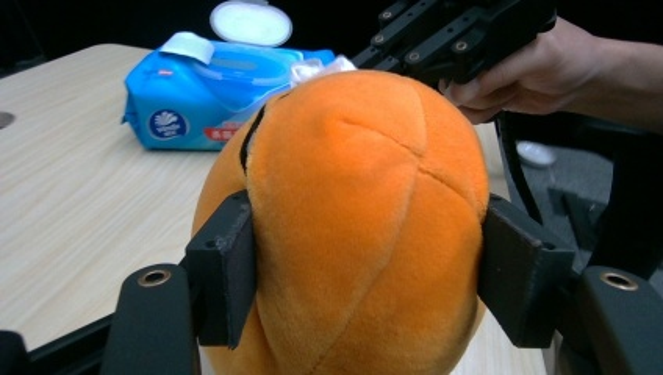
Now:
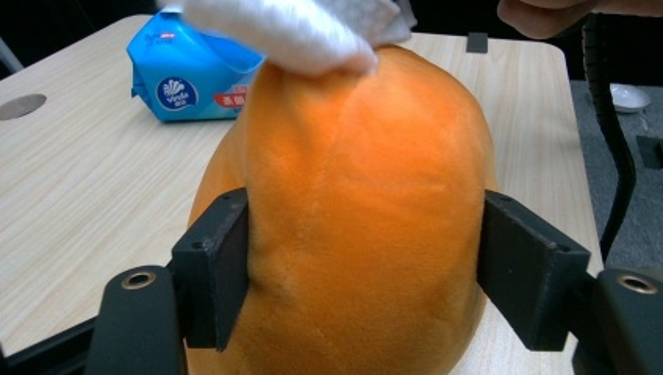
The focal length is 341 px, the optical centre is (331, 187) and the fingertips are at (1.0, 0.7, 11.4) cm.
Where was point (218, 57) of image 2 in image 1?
[212, 95]
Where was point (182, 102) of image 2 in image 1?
[172, 132]
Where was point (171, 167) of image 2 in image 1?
[159, 192]
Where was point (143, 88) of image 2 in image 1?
[134, 116]
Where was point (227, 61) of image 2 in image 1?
[221, 100]
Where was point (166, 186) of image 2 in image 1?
[156, 209]
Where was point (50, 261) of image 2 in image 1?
[37, 277]
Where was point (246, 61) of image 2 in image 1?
[239, 102]
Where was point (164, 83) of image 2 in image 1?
[158, 114]
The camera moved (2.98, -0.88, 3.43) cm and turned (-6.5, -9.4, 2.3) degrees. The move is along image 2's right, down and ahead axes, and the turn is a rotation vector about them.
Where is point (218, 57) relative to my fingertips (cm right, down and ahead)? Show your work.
In image 1: (212, 95)
Lens distortion: small
Corrected for the turn = (212, 95) rotated by (6.5, 9.4, -2.3) degrees = (265, 61)
Parallax in x = 265 - 218 = 47 px
Pixels from centre = 265 - 331 = -66 px
Depth = (focal length * move right - pixels from centre * move ahead) / parallax = (341 * 2.98 - (-66) * 3.43) / 47 = (1016.18 - (-226.38)) / 47 = 1242.56 / 47 = 26.4 cm
Right of the camera ≈ -8.8 cm
Down from the camera ≈ -10.2 cm
From the fingertips = (right, down, depth) - fingertips = (-8.8, -10.2, 26.4) - (1.0, 0.7, 11.4) = (-9.8, -10.9, 15.0) cm
Would closing now pinch that exact spot? no
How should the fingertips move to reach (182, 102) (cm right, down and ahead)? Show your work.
In image 1: (172, 132)
Lens distortion: small
Corrected for the turn = (172, 132) rotated by (6.5, 9.4, -2.3) degrees = (230, 101)
Parallax in x = 230 - 182 = 48 px
Pixels from centre = 230 - 331 = -101 px
Depth = (focal length * move right - pixels from centre * move ahead) / parallax = (341 * 2.98 - (-101) * 3.43) / 48 = (1016.18 - (-346.43)) / 48 = 1362.61 / 48 = 28.4 cm
Right of the camera ≈ -12.6 cm
Down from the camera ≈ -7.2 cm
From the fingertips = (right, down, depth) - fingertips = (-12.6, -7.2, 28.4) - (1.0, 0.7, 11.4) = (-13.6, -7.9, 17.0) cm
Would closing now pinch that exact spot? no
